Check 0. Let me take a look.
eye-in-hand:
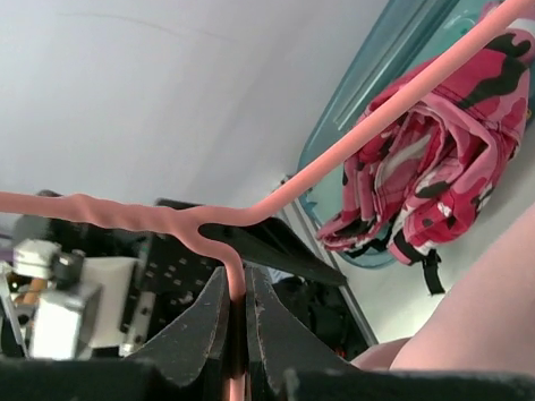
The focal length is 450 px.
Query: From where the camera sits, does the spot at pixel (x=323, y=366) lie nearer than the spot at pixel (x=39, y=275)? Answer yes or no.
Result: yes
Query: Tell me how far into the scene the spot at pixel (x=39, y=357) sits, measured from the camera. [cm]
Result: It's about 24.0 centimeters away.
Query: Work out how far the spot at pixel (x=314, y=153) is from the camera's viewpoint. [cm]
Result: Estimated at 66.9 centimeters.
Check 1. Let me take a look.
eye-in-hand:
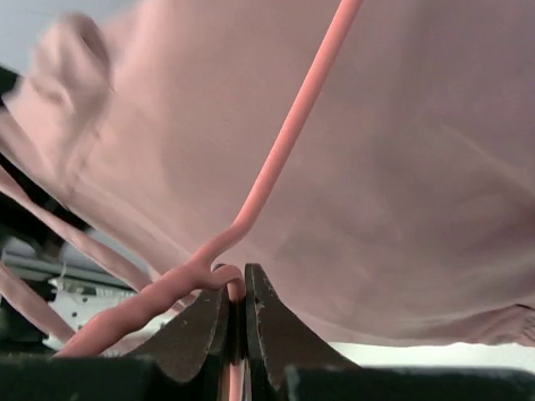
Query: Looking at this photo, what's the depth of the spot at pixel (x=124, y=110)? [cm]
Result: I'd estimate 17.4 centimeters.
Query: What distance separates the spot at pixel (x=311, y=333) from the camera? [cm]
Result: 8.9 centimeters or so.
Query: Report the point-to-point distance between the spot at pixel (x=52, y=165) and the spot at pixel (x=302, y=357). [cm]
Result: They're about 15.5 centimeters apart.
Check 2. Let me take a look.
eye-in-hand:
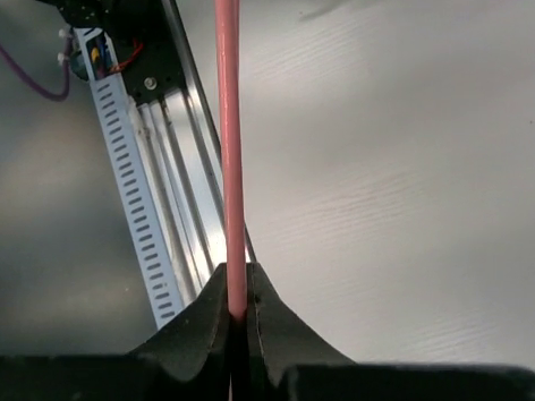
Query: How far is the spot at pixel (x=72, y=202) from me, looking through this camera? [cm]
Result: The depth is 52.7 centimeters.
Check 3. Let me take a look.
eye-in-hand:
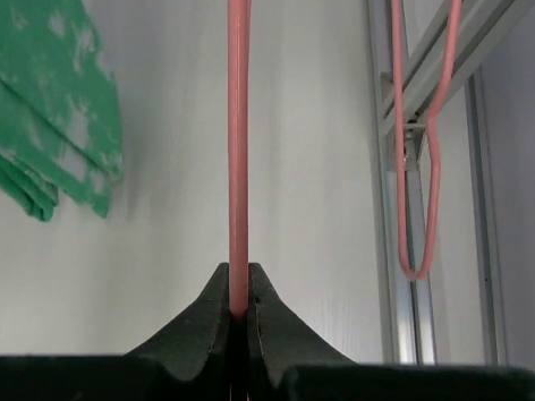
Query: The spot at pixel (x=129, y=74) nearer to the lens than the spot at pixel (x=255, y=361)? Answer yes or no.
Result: no
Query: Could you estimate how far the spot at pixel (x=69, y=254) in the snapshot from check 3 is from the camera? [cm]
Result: Close to 49.1 centimeters.
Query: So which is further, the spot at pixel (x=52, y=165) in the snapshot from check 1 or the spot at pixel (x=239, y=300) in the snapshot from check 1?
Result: The spot at pixel (x=52, y=165) in the snapshot from check 1, I'd say.
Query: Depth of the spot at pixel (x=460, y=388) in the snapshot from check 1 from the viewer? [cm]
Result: It's 3.3 centimeters away.
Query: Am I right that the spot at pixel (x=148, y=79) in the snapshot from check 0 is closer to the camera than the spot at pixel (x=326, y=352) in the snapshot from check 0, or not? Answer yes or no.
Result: no
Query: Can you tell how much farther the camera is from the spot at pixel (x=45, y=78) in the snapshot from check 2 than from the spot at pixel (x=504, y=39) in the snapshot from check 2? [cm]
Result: Something like 16.6 centimeters.
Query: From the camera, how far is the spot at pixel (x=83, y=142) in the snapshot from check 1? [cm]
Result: Maybe 18.2 centimeters.
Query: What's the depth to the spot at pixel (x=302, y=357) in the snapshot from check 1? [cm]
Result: It's roughly 7.5 centimeters from the lens.
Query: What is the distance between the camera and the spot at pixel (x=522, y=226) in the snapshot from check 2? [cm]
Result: 37.3 centimeters, roughly.
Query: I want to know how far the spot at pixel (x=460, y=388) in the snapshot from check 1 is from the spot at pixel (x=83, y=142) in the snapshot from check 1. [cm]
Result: Just about 17.9 centimeters.
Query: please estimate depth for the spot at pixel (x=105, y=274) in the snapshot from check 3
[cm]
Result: Estimated at 48.6 centimeters.
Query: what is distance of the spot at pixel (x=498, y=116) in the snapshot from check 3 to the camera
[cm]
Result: 54.1 centimeters, roughly.
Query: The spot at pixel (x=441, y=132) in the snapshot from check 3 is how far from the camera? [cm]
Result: About 54.5 centimeters from the camera.
